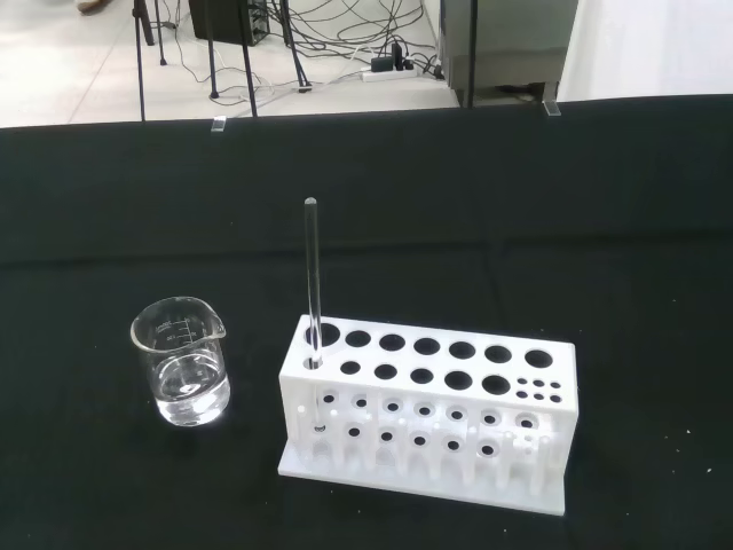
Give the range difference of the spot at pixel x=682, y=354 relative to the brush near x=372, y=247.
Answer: No brush visible.
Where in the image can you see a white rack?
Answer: x=425, y=413
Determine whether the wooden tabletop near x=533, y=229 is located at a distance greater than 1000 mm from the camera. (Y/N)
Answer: Wooden tabletop not found.
